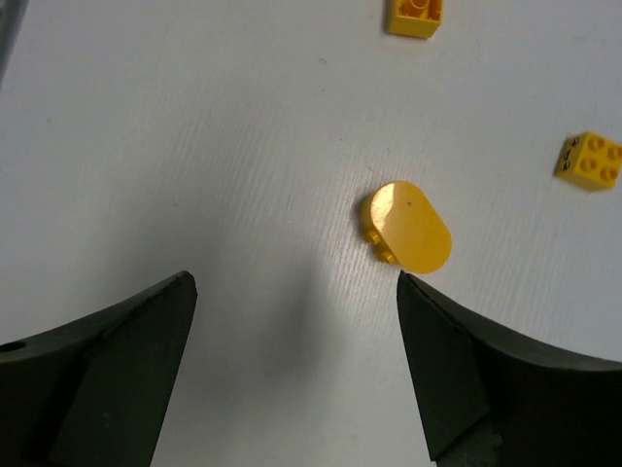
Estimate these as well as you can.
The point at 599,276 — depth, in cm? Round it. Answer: 28 cm
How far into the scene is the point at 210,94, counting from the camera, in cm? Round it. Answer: 26 cm
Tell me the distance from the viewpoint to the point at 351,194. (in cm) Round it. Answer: 27 cm
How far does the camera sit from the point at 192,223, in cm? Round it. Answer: 26 cm
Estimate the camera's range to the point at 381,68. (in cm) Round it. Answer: 27 cm
